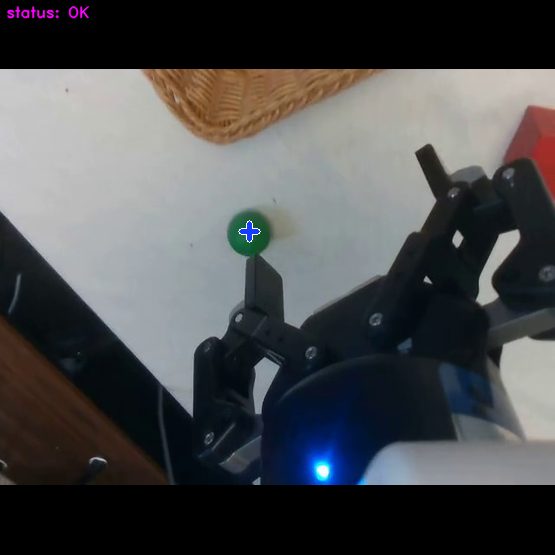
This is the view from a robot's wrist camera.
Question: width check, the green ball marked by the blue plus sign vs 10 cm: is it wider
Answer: No

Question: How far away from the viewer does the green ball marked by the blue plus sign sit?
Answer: 49.7 cm

